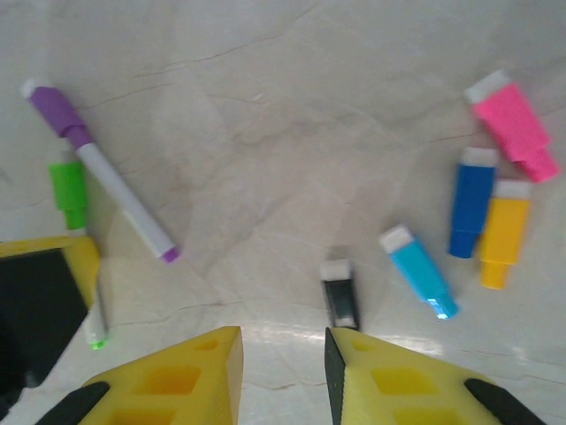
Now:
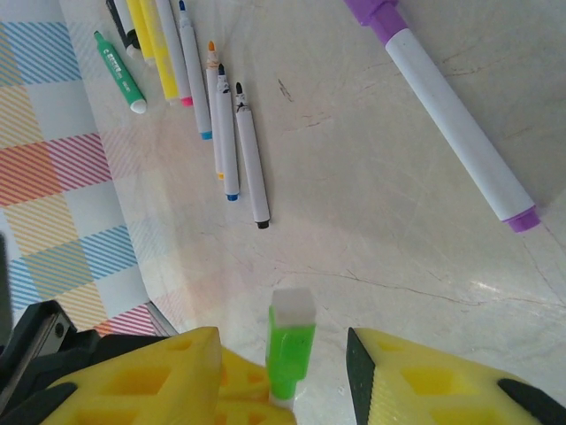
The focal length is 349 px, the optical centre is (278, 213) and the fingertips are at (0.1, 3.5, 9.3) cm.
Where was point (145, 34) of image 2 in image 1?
out of view
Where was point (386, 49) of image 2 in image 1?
[76, 153]
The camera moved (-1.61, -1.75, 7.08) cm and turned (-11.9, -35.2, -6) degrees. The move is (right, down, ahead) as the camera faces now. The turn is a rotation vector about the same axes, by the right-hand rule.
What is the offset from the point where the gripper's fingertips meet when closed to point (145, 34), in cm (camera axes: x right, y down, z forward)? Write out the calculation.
Match in image 1: out of view, so can't triangulate
Depth ≈ 25.8 cm
Right of the camera ≈ -10.0 cm
Down from the camera ≈ -13.4 cm
From the fingertips = (right, down, depth) - fingertips = (-10.0, -13.4, 25.8) - (0.1, 3.5, 9.3) = (-10.1, -16.9, 16.5) cm
Is that point where the fingertips would close? no
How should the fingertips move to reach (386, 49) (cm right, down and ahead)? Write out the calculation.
Match in image 1: (76, 153)
Lens distortion: small
Corrected for the turn = (76, 153) rotated by (11.9, 35.2, 6) degrees = (316, 77)
Parallax in x = 316 - 386 = -70 px
Pixels from centre = 316 - 278 = 38 px
Depth = (focal length × move right - pixels from centre × move ahead) / parallax = (349 × (-1.61) - 38 × 7.08) / (-70) = (-561.89 - 269.04) / (-70) = -830.93 / (-70) = 11.9 cm
Right of the camera = (x - centre x) × depth / focal length = (386 - 278) × 11.9 / 349 = 3.7 cm
Down from the camera = (y - centre y) × depth / focal length = (49 - 213) × 11.9 / 349 = -5.6 cm
From the fingertips = (right, down, depth) - fingertips = (3.7, -5.6, 11.9) - (0.1, 3.5, 9.3) = (3.6, -9.1, 2.6) cm
Is that point where the fingertips would close? no
